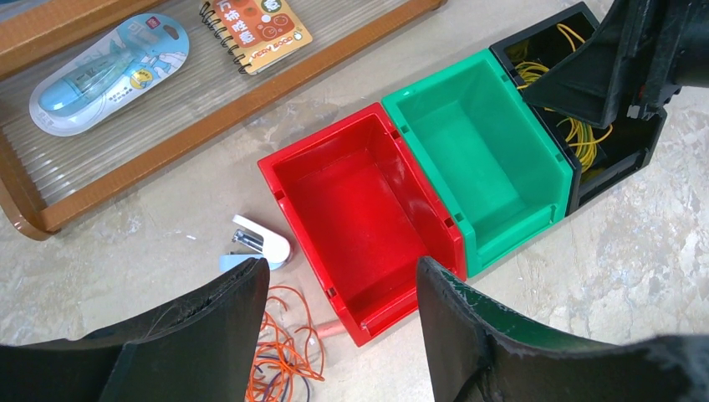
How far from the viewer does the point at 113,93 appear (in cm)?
35.7

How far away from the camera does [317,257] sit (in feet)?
0.938

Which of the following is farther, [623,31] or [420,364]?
[420,364]

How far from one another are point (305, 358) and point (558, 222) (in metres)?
0.303

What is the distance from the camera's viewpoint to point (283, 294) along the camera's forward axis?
1.158ft

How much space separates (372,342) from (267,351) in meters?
0.100

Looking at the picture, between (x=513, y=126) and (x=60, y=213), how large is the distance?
436mm

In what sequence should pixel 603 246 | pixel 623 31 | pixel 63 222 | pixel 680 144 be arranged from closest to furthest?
pixel 623 31, pixel 63 222, pixel 603 246, pixel 680 144

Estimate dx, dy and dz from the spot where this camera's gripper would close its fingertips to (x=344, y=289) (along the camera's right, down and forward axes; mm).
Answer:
(-7, 59, 210)

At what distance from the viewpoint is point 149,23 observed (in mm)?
379

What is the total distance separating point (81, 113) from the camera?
0.346 metres

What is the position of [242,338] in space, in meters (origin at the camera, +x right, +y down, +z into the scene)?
(-0.037, 0.043, 0.114)

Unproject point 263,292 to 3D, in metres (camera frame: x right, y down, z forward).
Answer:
(-0.037, 0.034, 0.139)

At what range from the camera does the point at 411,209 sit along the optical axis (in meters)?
0.361

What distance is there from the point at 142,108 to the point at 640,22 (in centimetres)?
43.2

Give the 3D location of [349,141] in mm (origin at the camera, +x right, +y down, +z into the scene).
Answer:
(-11, -60, 350)

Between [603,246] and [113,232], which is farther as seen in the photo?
[603,246]

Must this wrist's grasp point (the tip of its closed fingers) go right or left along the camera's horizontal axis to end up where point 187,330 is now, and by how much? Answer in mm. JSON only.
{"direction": "left", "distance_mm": 30}

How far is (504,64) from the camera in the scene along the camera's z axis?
1.106 feet

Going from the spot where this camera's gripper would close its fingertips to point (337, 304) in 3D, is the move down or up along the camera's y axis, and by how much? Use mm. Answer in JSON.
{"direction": "down", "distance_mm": 53}

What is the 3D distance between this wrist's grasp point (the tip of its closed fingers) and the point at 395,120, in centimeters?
19.8

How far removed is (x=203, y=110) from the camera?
38.2cm

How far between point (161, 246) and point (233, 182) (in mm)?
93

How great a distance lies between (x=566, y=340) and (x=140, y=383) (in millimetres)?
77

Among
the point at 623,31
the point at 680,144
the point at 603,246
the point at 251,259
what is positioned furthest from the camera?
the point at 680,144

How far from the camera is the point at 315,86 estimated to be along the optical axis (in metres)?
0.402

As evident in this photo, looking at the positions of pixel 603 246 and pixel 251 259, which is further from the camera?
pixel 603 246
